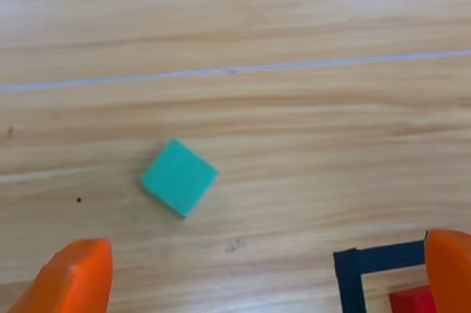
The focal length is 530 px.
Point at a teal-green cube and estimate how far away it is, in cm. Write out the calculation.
Pixel: (179, 176)
Opposite edges: (154, 159), (202, 195)
Size in pixels = sqrt((202 - 154)^2 + (195 - 159)^2) = 60 px
Real size: about 4.1 cm
Depth = focal length * real size / size in pixels = 530 * 4.1 / 60 = 36.2 cm
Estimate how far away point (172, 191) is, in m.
0.365
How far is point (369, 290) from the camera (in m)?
0.424
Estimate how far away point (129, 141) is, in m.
0.405
